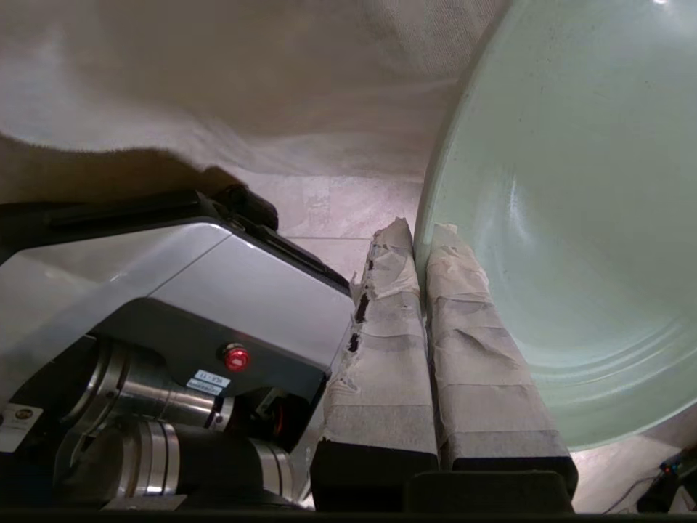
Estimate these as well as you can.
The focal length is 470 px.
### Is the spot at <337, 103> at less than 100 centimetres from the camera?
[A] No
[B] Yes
B

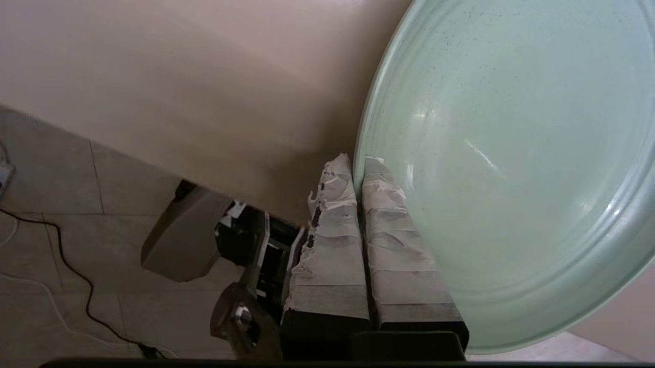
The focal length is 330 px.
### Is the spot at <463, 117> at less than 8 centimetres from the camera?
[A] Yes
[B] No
B

